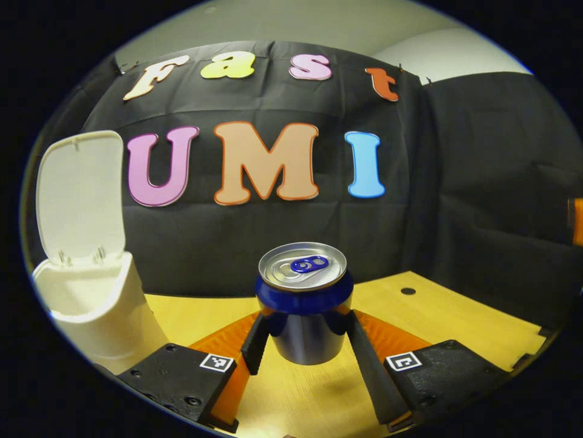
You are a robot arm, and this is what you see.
**If you measured from the camera, would the pale wooden tabletop at pixel x=443, y=316 or the pop can at pixel x=304, y=304 be closer?**
The pop can, by the look of it.

**is the point at x=429, y=154 closer than 0.2 meters to the camera**
nope

**I'd like to know the distance between the point at x=384, y=164 and the pop can at pixel x=304, y=304.**
Looks like 0.663 meters.

**Tell me the distance between the camera and the point at x=243, y=187.**
0.546 meters.

**Depth of the point at x=384, y=164 from the viewer?**
Somewhere near 0.603 meters.

